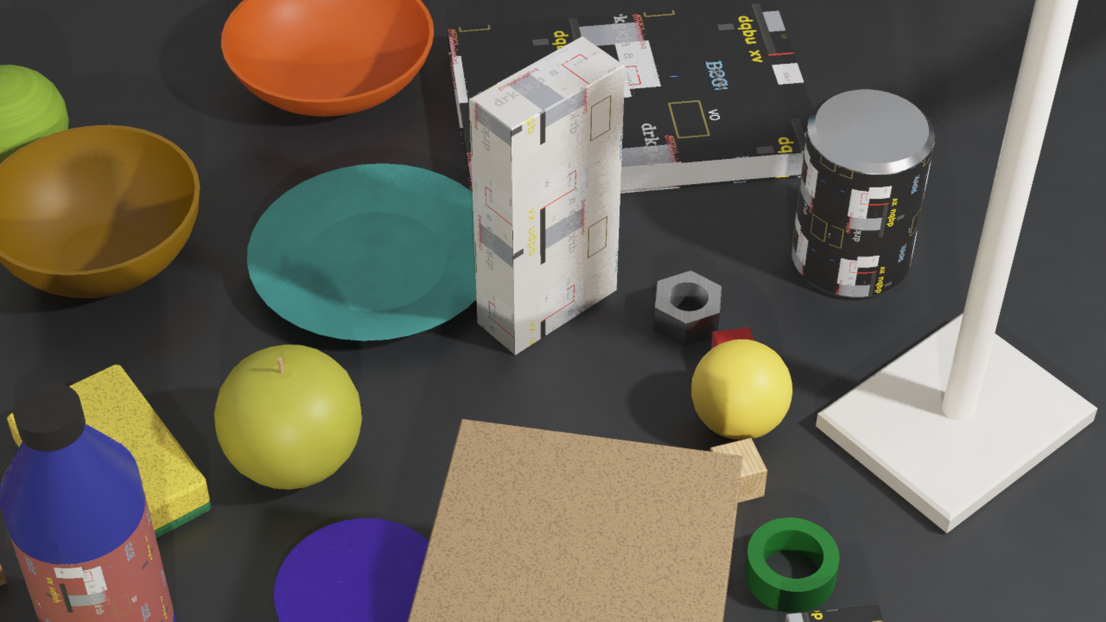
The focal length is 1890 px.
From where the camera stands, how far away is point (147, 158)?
1195 millimetres

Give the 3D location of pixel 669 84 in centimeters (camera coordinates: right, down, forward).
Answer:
(7.8, -15.2, 126.5)

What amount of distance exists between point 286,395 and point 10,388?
20.1 cm

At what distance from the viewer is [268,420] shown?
3.295 feet

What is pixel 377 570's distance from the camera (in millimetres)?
1012

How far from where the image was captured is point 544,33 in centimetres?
130.3

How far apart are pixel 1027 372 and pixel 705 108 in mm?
286

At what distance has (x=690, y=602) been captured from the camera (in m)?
0.885

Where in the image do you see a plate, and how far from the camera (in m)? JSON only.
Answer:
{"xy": [367, 252], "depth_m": 1.180}

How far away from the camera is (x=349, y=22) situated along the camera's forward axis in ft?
4.358

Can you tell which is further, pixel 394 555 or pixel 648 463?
pixel 394 555

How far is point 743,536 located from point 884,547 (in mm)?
76

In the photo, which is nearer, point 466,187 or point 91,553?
point 91,553

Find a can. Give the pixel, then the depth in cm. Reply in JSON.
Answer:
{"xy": [861, 193], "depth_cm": 109.2}

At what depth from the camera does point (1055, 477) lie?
1063 mm

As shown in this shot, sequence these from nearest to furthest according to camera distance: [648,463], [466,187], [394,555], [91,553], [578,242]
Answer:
[91,553] < [648,463] < [394,555] < [578,242] < [466,187]

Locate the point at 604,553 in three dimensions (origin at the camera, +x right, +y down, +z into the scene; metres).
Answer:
(0.025, 0.116, 0.905)

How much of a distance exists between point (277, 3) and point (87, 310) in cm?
28.6

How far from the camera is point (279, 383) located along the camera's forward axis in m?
1.012
